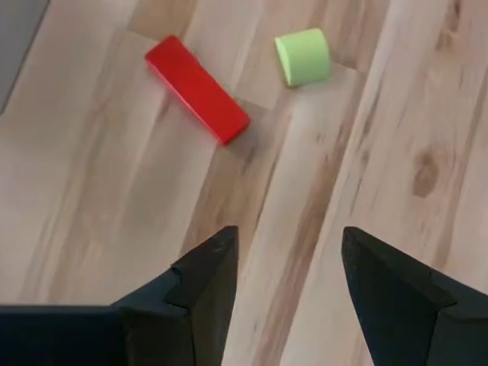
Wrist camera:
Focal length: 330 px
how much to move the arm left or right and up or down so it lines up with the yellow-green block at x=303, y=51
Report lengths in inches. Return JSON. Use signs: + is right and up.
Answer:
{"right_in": 0.5, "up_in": 2.6}
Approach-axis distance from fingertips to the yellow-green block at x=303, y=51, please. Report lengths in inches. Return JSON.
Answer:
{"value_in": 5.4}
